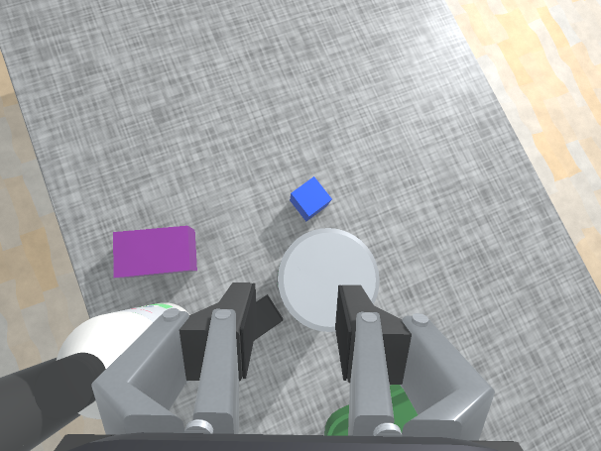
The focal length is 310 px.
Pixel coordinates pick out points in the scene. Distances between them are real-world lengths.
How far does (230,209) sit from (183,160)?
7.5 cm

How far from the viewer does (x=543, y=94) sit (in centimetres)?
113.3

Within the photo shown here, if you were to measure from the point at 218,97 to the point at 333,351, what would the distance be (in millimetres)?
303

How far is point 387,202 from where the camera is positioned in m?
0.349

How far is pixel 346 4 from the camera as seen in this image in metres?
0.388

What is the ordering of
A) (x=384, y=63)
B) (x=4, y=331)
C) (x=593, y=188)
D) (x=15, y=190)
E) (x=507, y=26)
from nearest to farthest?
(x=384, y=63) → (x=4, y=331) → (x=15, y=190) → (x=593, y=188) → (x=507, y=26)

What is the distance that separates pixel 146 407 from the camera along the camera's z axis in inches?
2.47

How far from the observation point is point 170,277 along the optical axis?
0.317 m

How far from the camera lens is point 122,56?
1.160 ft

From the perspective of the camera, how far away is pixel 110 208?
32.4 cm

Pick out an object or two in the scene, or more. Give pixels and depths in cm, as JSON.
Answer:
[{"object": "cube", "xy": [309, 198], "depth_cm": 31.2}, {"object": "can", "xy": [322, 274], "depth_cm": 22.0}, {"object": "block", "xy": [266, 316], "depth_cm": 29.7}, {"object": "bottle", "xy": [93, 357], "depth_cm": 17.8}]

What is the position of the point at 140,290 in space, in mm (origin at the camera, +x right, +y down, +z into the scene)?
(-161, 66, 312)

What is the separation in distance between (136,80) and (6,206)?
0.897 meters

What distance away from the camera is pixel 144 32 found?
36.1cm

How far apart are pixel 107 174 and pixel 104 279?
109 millimetres

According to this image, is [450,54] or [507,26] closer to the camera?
[450,54]

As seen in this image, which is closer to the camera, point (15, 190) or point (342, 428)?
point (342, 428)

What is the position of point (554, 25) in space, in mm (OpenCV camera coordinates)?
(965, -758, 1189)
